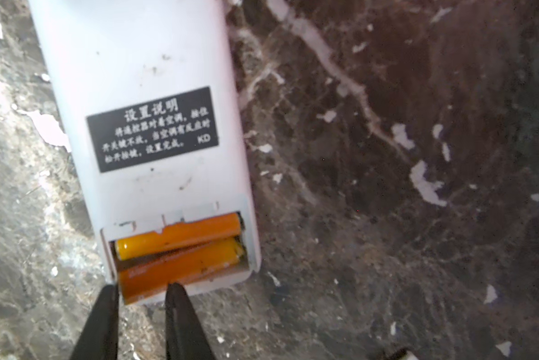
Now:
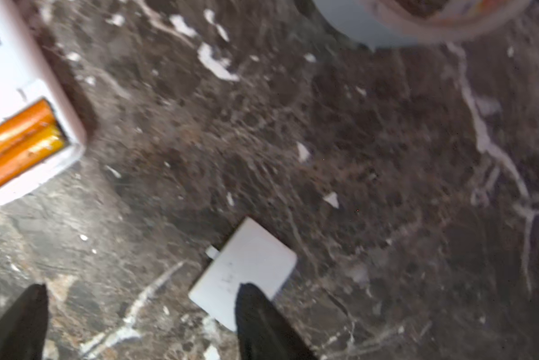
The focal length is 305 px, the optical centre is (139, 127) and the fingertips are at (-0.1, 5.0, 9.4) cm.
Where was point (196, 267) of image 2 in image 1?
out of view
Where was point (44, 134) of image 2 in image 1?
[222, 248]
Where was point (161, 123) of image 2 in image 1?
[344, 238]
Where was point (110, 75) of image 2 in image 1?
[301, 176]
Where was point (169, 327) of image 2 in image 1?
out of view
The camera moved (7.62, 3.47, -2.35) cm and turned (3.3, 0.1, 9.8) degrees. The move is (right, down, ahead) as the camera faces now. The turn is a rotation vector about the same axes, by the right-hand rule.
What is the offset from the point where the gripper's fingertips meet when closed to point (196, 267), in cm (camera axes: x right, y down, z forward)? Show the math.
In image 1: out of view, so can't triangulate
Depth by eye: about 15.3 cm
Right of the camera: about 2.8 cm
Down from the camera: about 6.5 cm
Offset = (right, down, depth) - fingertips = (2.8, 6.5, 15.3) - (-0.1, 5.0, 9.4) = (2.9, 1.5, 5.9) cm
Between the fingers? no
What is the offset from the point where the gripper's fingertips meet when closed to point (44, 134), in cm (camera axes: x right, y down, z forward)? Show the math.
In image 1: (222, 248)
Lens distortion: small
With the camera's turn undone = (222, 248) rotated by (-3.3, -0.1, -9.8) degrees = (245, 252)
Disparity in x = 245 - 44 = 201 px
Pixels from centre = 245 - 139 = 106 px
Depth = (focal length * move right - pixels from centre * move ahead) / disparity = (305 * 7.62 - 106 * (-2.35)) / 201 = (2324.1 - (-249.1)) / 201 = 2573.2 / 201 = 12.8 cm
Right of the camera = (x - centre x) * depth / focal length = (44 - 139) * 12.8 / 305 = -4.0 cm
Down from the camera = (y - centre y) * depth / focal length = (134 - 127) * 12.8 / 305 = 0.3 cm
Offset = (right, down, depth) - fingertips = (-4.0, 0.3, 12.8) - (-0.1, 5.0, 9.4) = (-3.9, -4.7, 3.4) cm
Between the fingers? no
